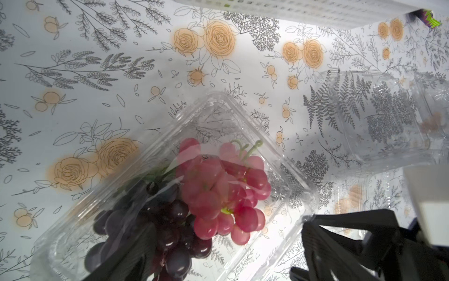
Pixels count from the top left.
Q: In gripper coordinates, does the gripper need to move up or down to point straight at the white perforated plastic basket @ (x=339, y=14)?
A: up
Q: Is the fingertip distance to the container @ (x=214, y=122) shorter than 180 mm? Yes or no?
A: yes
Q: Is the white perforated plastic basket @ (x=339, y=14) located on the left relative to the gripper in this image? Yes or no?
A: no
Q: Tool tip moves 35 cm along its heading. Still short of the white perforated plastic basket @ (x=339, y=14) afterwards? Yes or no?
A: no
